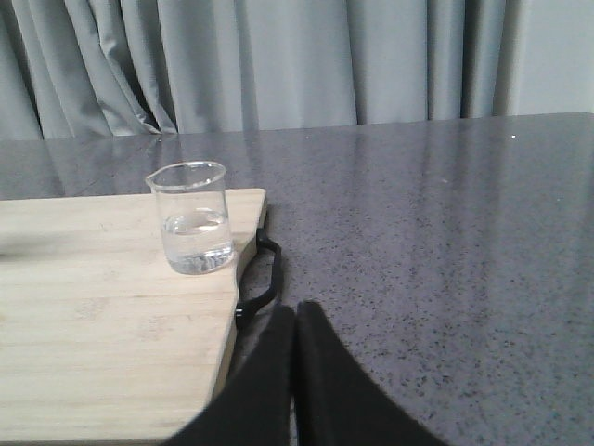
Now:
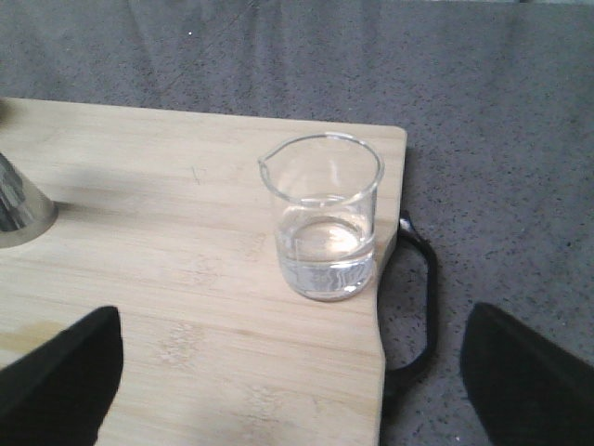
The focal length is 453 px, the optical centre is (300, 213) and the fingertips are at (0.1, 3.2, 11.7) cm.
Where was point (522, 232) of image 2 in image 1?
[343, 237]
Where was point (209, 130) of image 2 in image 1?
[115, 204]
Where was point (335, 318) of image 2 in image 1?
[205, 280]
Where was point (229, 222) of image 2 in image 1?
[130, 247]
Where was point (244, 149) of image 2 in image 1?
[143, 210]
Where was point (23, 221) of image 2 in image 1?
out of view
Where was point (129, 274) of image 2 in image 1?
[50, 282]
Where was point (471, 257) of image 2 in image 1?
[308, 253]
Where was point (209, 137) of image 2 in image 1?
[115, 207]
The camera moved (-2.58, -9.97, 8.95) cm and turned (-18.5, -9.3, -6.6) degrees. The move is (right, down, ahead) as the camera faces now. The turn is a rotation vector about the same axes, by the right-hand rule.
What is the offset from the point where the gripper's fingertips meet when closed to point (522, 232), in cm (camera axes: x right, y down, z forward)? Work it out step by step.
In image 1: (343, 237)
Lens distortion: small
Without the rotation = (343, 237) rotated by (18.5, 9.3, 6.6) degrees = (428, 96)
Parallax in y = 96 − 232 = -136 px
Pixels from centre = 96 − 213 = -117 px
Depth = (focal length × move down − pixels from centre × move ahead) / parallax = (453 × (-9.97) − (-117) × 8.95) / (-136) = (-4516.41 − (-1047.15)) / (-136) = -3469.26 / (-136) = 25.5 cm
Right of the camera = (x − centre x) × depth / focal length = (522 − 300) × 25.5 / 453 = 12.5 cm
Down from the camera = (y − centre y) × depth / focal length = (232 − 213) × 25.5 / 453 = 1.1 cm
From the fingertips = (right, down, depth) − fingertips = (12.5, 1.1, 25.5) − (0.1, 3.2, 11.7) = (12.4, -2.1, 13.8) cm
Would the fingertips close on that exact spot? no
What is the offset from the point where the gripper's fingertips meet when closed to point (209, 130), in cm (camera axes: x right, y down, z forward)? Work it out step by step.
In image 1: (115, 204)
Lens distortion: small
Without the rotation = (115, 204) rotated by (18.5, 9.3, 6.6) degrees = (198, 38)
Parallax in y = 38 − 130 = -92 px
Pixels from centre = 38 − 213 = -175 px
Depth = (focal length × move down − pixels from centre × move ahead) / parallax = (453 × (-9.97) − (-175) × 8.95) / (-92) = (-4516.41 − (-1566.25)) / (-92) = -2950.16 / (-92) = 32.1 cm
Right of the camera = (x − centre x) × depth / focal length = (209 − 300) × 32.1 / 453 = -6.4 cm
Down from the camera = (y − centre y) × depth / focal length = (130 − 213) × 32.1 / 453 = -5.9 cm
From the fingertips = (right, down, depth) − fingertips = (-6.4, -5.9, 32.1) − (0.1, 3.2, 11.7) = (-6.5, -9.1, 20.4) cm
Would the fingertips close on that exact spot? no
